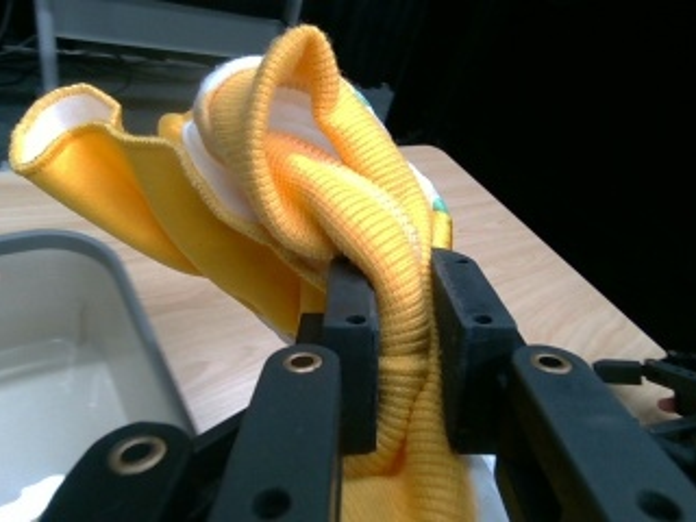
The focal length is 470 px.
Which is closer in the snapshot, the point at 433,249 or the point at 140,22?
the point at 433,249

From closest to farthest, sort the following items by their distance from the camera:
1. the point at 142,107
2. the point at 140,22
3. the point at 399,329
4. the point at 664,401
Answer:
the point at 399,329
the point at 664,401
the point at 140,22
the point at 142,107

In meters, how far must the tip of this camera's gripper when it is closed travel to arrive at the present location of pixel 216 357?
0.25

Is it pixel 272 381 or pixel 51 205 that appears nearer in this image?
pixel 272 381

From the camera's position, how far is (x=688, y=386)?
38.5 centimetres

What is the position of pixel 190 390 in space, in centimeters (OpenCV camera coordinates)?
(-10.4, 8.5, 31.2)

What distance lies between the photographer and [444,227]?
0.12m

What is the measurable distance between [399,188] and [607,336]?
0.49m

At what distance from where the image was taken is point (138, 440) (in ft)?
0.19

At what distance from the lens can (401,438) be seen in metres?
0.09

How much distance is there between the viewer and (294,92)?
101 millimetres

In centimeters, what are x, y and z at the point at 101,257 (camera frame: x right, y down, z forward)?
(-13.6, -0.2, 26.0)

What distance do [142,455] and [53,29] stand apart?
163.8cm

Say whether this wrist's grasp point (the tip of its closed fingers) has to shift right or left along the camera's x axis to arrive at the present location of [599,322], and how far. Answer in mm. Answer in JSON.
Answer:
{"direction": "right", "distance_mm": 266}

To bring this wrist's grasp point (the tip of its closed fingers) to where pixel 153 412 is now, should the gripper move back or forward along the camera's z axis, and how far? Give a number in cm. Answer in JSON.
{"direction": "forward", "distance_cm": 12.3}

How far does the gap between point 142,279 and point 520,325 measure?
0.35 meters

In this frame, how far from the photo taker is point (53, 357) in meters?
0.29

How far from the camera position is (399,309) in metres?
0.09

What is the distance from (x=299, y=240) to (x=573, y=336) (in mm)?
463

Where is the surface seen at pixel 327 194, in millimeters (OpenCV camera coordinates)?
(-4, -13, 95)

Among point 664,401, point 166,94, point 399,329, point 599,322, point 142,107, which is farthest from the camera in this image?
point 166,94

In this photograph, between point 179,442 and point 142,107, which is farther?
point 142,107

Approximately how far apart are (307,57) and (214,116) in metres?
0.02

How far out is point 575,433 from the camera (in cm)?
5.6

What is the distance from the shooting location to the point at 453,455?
8.4 centimetres

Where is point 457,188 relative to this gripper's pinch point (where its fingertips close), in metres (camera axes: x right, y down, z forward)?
(0.137, -0.105, 0.519)

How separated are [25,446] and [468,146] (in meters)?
1.27
